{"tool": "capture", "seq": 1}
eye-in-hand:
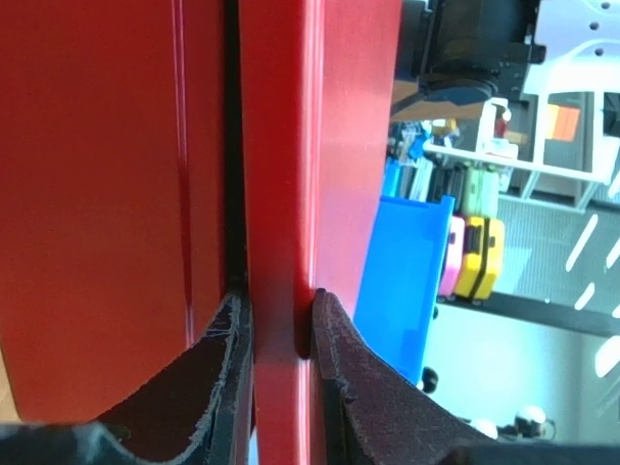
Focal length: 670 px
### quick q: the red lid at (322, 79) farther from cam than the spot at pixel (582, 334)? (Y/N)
N.

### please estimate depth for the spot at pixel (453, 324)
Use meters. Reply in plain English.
Estimated at 4.54 m.

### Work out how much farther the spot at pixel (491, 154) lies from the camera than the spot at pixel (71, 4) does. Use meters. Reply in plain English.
The spot at pixel (491, 154) is 4.47 m farther back.

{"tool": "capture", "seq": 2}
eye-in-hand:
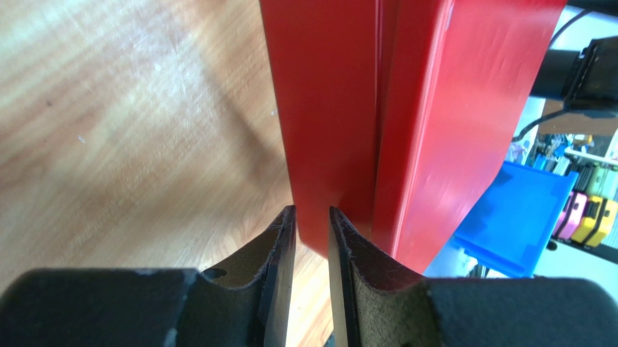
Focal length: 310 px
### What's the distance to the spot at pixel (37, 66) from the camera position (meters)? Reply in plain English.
Roughly 0.08 m.

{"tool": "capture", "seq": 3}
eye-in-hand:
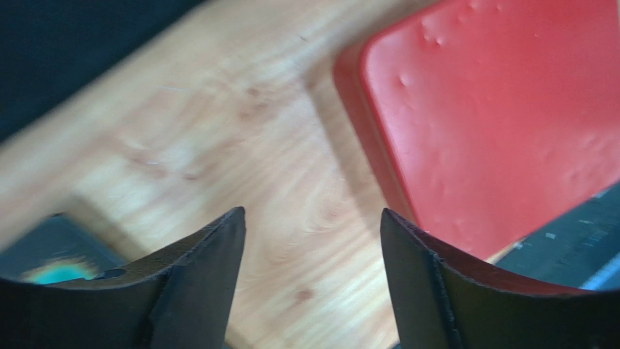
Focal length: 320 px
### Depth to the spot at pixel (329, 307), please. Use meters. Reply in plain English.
About 0.29 m from the camera.

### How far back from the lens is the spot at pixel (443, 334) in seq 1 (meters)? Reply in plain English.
4.54 m, roughly.

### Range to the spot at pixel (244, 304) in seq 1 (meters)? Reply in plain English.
I'd say 0.13 m.

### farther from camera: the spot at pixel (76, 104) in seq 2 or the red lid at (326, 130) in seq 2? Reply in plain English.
That's the red lid at (326, 130) in seq 2.

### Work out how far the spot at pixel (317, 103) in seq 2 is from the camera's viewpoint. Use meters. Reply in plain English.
The spot at pixel (317, 103) in seq 2 sits about 0.13 m away.

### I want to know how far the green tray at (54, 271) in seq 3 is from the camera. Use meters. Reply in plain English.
Looks like 0.20 m.

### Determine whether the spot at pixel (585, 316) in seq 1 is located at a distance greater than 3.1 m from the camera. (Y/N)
Y.

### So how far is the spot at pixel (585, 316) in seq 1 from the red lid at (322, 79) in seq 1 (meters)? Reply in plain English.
Straight line: 4.61 m.

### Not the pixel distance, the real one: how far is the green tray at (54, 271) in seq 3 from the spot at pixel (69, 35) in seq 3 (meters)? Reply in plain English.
0.15 m

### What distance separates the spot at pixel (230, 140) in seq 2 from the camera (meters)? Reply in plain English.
About 0.13 m from the camera.

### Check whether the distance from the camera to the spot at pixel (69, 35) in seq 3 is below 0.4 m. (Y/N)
Y.

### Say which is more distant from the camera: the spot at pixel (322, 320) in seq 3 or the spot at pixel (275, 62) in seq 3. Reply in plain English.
I'd go with the spot at pixel (322, 320) in seq 3.

